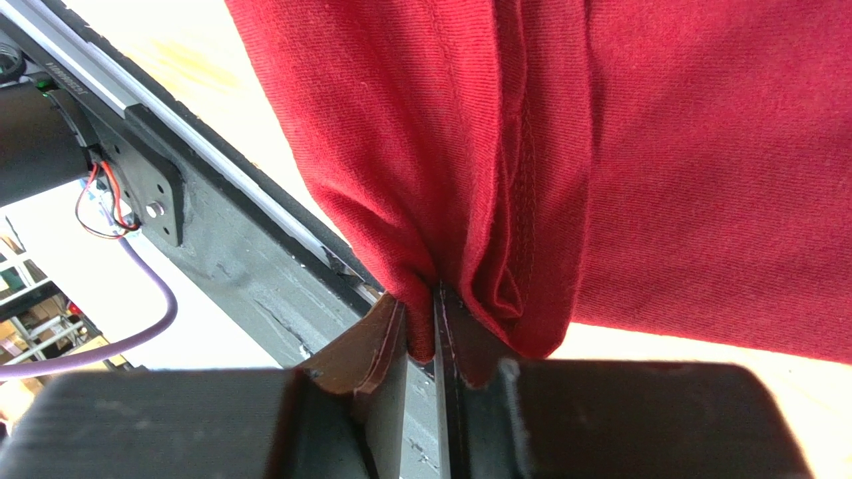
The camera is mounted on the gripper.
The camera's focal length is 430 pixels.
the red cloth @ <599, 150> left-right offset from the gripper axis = 46 millimetres right
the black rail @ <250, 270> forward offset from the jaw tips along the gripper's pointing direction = 67 millimetres
